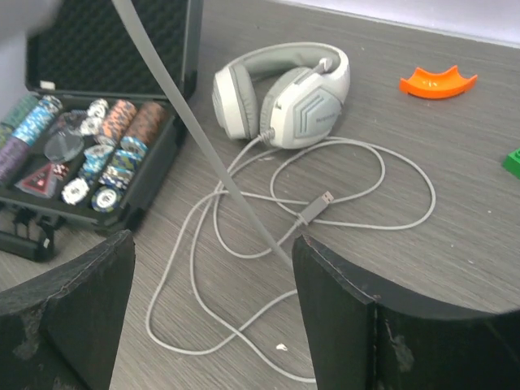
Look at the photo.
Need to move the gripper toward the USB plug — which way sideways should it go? right
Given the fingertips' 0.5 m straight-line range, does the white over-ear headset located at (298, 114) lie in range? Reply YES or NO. YES
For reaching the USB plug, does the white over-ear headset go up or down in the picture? down
